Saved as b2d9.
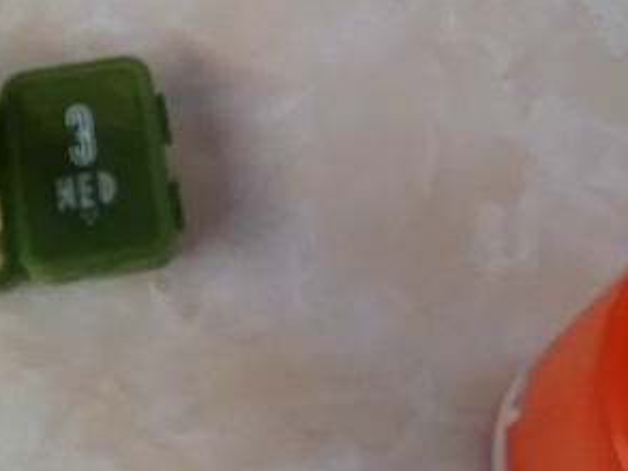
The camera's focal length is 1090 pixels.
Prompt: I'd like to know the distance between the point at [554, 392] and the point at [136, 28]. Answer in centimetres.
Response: 12.7

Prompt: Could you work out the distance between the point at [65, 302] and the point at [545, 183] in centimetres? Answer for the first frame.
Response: 10.0

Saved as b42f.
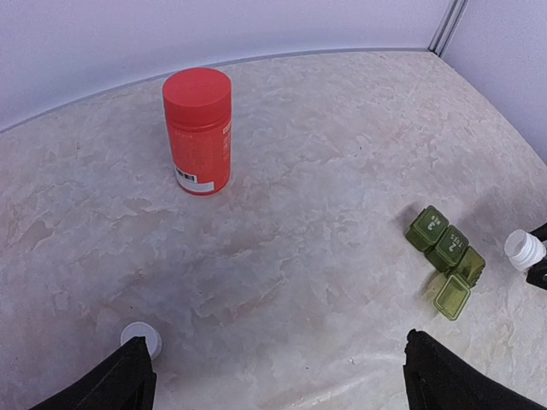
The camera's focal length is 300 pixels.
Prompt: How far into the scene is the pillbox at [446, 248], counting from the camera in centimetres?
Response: 25.1

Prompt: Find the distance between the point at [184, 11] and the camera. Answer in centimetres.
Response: 34.4

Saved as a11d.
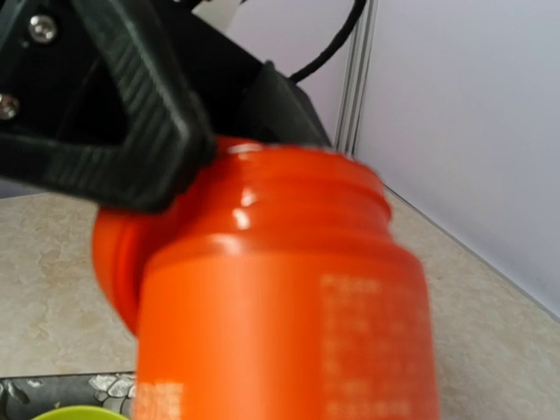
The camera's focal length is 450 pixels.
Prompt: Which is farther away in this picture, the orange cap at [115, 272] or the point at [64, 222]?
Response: point at [64, 222]

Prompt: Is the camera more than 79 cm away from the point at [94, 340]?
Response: No.

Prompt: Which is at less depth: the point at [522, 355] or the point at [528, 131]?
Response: point at [522, 355]

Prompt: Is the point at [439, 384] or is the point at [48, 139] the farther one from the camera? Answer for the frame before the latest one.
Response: point at [48, 139]

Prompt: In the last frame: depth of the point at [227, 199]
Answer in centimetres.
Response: 6.8

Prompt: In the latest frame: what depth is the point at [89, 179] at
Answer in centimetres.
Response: 7.6

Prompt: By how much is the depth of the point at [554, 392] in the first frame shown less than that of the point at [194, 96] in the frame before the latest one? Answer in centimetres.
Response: 4.4

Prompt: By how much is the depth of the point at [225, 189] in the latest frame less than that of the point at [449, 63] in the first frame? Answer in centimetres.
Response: 16.1

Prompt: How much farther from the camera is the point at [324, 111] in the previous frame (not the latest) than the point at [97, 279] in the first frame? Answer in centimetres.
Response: 17.4

